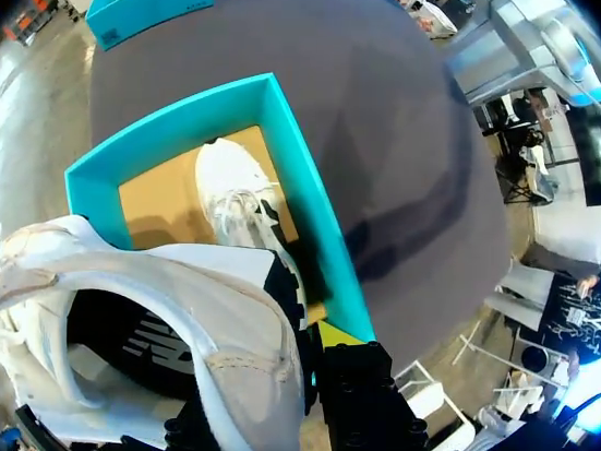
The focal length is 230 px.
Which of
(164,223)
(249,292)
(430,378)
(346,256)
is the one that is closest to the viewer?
(249,292)

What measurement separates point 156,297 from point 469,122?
0.779 metres

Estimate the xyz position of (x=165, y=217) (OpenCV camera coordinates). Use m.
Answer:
(-0.218, -0.014, 0.327)

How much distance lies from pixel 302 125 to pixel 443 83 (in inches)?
19.16

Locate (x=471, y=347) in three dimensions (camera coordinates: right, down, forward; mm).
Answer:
(1633, 1134, 1502)

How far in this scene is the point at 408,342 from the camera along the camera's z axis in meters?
0.433

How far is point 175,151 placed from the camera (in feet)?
1.031

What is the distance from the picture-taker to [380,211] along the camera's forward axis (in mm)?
417

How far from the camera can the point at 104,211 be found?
0.248 meters

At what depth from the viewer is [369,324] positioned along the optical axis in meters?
0.254

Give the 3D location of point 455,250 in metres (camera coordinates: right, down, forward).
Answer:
(0.376, 0.057, 0.467)

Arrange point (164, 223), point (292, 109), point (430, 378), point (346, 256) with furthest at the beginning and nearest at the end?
point (430, 378) → point (292, 109) → point (164, 223) → point (346, 256)

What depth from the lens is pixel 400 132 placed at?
1.428ft

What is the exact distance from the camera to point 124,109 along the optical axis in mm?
312

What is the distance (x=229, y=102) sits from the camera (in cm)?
25.5

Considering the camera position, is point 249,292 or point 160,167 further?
point 160,167

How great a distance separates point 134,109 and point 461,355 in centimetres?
257.3

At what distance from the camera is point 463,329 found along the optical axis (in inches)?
57.79

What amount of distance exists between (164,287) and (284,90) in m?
0.419

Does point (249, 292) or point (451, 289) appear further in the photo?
point (451, 289)

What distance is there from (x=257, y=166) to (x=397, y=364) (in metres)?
0.503

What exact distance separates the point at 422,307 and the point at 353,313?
273 millimetres

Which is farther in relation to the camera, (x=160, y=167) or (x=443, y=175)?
(x=443, y=175)
